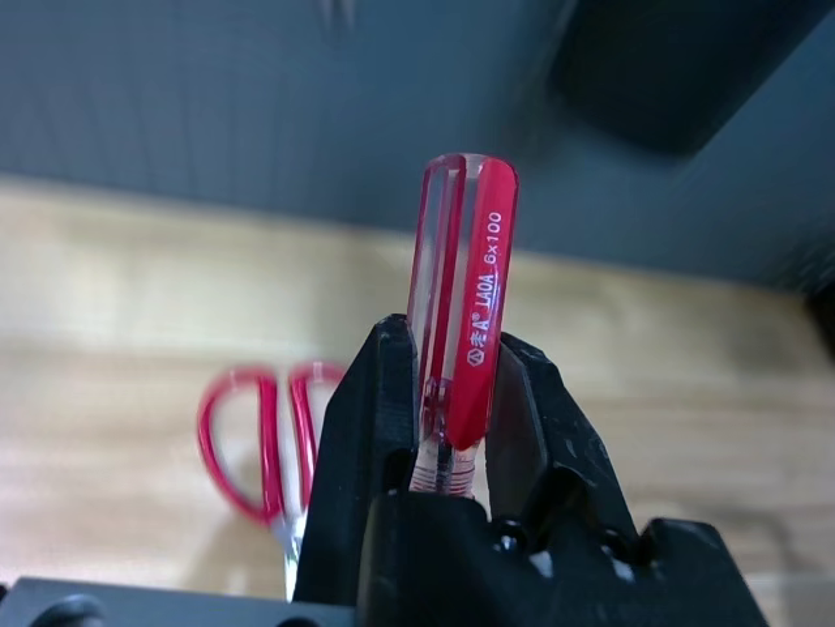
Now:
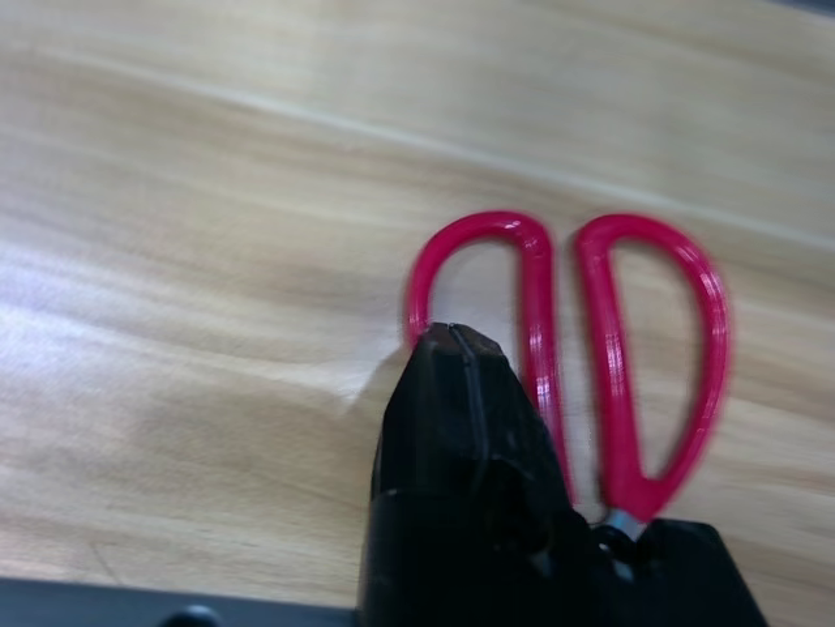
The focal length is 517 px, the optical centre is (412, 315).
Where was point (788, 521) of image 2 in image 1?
hidden
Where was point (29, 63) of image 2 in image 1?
out of view
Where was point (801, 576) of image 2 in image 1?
hidden
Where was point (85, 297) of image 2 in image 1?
[27, 475]
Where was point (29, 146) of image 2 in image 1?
out of view
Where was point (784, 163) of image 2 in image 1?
hidden
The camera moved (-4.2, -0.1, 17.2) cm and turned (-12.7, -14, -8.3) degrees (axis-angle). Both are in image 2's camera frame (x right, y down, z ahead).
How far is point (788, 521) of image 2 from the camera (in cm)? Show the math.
Same point in image 1: hidden, so can't triangulate
Estimated depth ≈ 13.0 cm
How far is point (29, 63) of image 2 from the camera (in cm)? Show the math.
Same point in image 1: out of view, so can't triangulate
Estimated depth ≈ 16.3 cm
